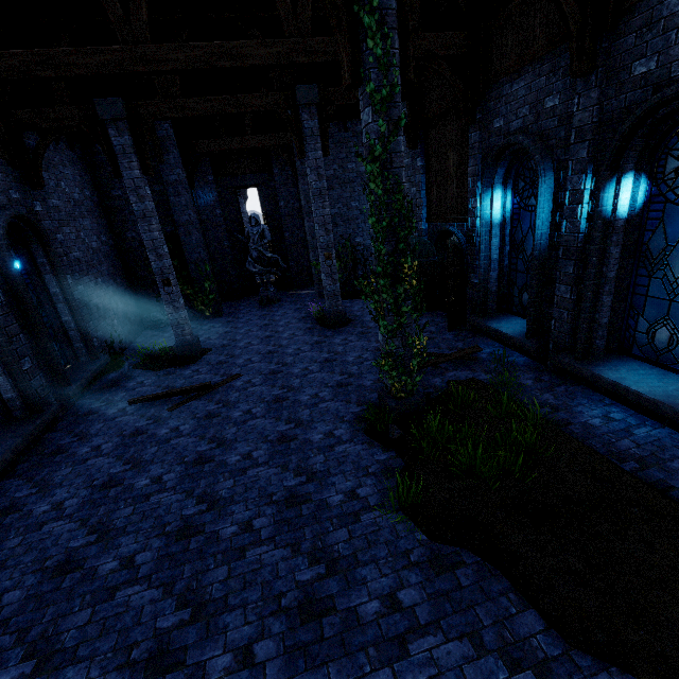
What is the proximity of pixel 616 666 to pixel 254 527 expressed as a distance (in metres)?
3.89

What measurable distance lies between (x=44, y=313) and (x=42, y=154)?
406cm

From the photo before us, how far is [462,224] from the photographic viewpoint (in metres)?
9.63

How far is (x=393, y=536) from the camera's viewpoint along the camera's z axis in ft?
13.8

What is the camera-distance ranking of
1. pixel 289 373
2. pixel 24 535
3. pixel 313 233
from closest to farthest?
pixel 24 535 → pixel 289 373 → pixel 313 233

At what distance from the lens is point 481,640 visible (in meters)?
3.13

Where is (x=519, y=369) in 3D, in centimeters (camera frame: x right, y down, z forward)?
(401, 67, 757)

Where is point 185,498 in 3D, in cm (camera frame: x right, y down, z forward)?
(-239, 245, 525)

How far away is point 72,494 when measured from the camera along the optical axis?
564 cm

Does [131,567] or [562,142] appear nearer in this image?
[131,567]

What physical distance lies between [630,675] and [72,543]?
6.40 meters

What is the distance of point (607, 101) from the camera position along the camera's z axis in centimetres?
523

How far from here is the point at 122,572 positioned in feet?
13.8

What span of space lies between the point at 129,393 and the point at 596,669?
9.97m

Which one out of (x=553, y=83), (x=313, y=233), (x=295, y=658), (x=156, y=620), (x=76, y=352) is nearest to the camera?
(x=295, y=658)

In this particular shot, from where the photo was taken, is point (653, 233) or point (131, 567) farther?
point (653, 233)

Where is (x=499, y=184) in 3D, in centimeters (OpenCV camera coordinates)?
(370, -361, 788)

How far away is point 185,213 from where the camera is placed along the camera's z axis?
13.6 metres

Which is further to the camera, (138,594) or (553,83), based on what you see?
(553,83)

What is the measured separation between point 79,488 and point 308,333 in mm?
7270

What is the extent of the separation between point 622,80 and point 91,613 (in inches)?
387

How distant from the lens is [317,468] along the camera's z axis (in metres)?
5.48

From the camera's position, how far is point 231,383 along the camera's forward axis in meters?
8.77
